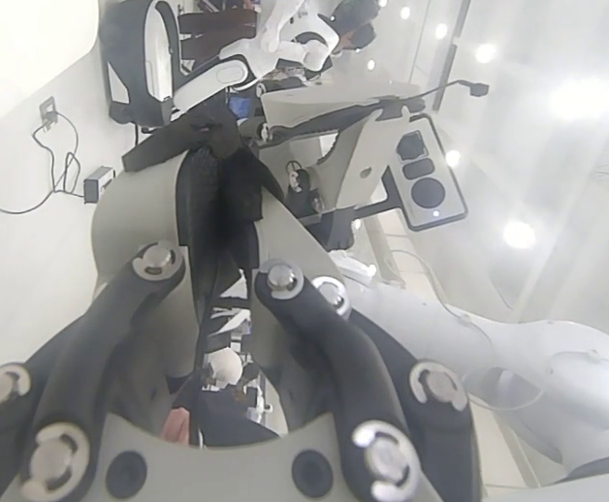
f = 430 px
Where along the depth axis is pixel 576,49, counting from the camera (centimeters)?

432.1 cm from the camera.

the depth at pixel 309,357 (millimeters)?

Pixel 309,357 sits about 87 mm away.

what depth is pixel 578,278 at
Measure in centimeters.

It's roughly 465.0 cm from the lens.

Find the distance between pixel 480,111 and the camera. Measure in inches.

Estimated at 212.5 in.

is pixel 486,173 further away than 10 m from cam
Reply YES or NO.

NO

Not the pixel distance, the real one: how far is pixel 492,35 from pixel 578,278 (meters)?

I'd say 2.810 m.

